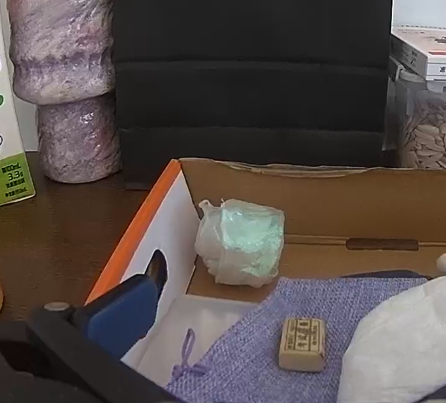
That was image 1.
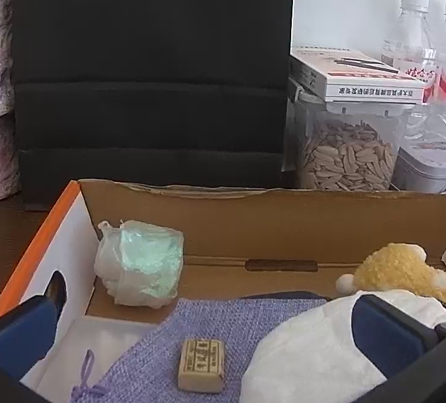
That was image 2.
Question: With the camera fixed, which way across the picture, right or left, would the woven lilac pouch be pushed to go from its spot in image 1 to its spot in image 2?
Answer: Left

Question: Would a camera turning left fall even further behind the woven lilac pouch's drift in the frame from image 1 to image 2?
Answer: No

